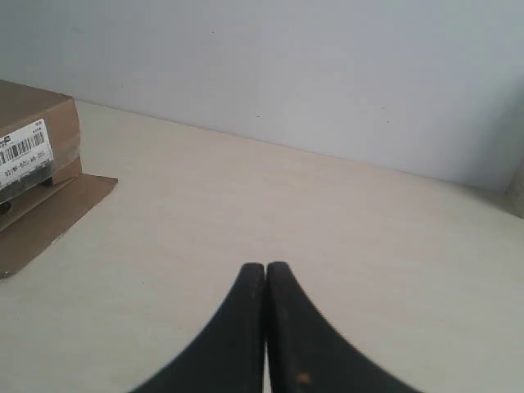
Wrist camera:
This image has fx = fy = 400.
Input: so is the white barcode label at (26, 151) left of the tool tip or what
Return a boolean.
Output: true
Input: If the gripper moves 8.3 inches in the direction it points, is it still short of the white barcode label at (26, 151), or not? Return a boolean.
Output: true
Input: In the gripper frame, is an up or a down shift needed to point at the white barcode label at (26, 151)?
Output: down
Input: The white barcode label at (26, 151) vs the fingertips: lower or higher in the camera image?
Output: higher
